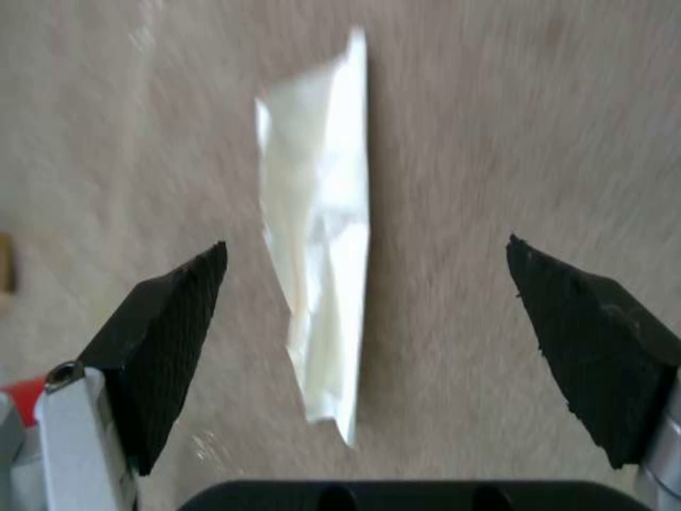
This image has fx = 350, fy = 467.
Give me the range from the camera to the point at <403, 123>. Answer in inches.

Approx. 10.2 inches.

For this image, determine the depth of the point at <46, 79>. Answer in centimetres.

Approx. 48.6 centimetres.

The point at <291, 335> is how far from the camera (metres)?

Approx. 0.306 metres.

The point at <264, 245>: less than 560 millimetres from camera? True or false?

True.

